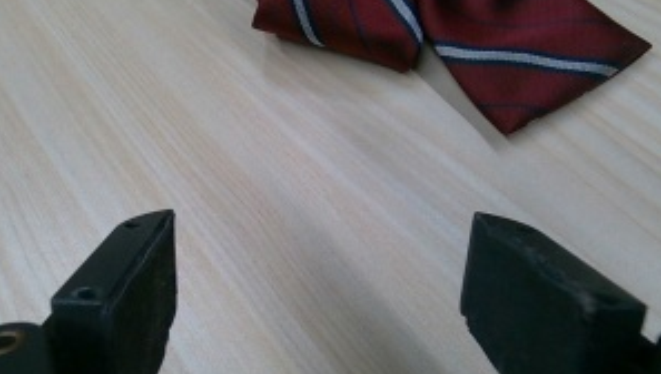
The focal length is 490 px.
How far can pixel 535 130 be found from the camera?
18.2 centimetres

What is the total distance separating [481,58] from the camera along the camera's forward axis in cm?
17.9

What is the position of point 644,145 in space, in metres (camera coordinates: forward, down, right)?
(0.177, -0.014, 0.105)

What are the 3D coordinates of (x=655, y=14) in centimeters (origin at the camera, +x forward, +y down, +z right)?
(19.8, -6.4, 12.0)

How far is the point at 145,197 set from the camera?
18.3 cm

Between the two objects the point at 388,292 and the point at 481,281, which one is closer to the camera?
the point at 481,281

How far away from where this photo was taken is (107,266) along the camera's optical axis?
7.2 cm

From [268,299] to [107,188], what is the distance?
0.266 ft

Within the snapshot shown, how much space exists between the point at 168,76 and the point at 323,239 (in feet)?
0.332

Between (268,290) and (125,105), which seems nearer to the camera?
(268,290)

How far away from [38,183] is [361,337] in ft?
0.474

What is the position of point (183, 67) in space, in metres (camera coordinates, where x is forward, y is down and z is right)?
(0.207, -0.052, -0.064)

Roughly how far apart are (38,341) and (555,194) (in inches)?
6.35

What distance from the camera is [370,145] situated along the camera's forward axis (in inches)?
7.27

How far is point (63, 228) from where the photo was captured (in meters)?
0.180

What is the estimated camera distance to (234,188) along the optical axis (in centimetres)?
18.2

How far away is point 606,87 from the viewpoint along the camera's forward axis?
0.187 m

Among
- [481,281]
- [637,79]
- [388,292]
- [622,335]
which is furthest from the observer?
[637,79]

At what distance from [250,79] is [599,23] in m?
0.130

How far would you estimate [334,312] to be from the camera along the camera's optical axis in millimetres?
161

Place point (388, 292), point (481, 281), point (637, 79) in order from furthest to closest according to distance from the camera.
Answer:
1. point (637, 79)
2. point (388, 292)
3. point (481, 281)

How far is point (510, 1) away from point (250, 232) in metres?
0.131
